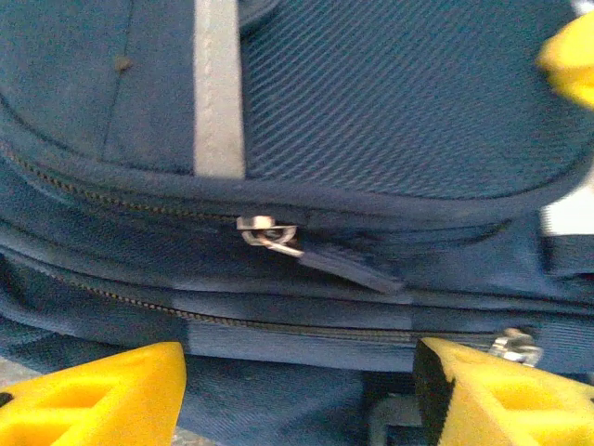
Let me know the depth of the spot at pixel (31, 148). Measure in mm. Roughly is fine. Format: JSON
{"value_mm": 82}
How far off is the spot at pixel (58, 257) from whoever took this picture? Measure in mm. Roughly is fine. Format: JSON
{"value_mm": 96}
Could you estimate how far the spot at pixel (277, 285) is from the camera? Measure in mm. Roughly is fine. Format: JSON
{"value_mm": 101}
what is distance of the spot at pixel (284, 334) to the camera
Measure in mm. Roughly is fine. Format: JSON
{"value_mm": 102}
the depth at the spot at pixel (374, 66)? Measure in mm. Roughly is fine. Format: JSON
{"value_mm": 96}
What's the camera's distance to the spot at pixel (214, 341)? Measure in mm. Roughly is fine. Format: JSON
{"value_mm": 103}
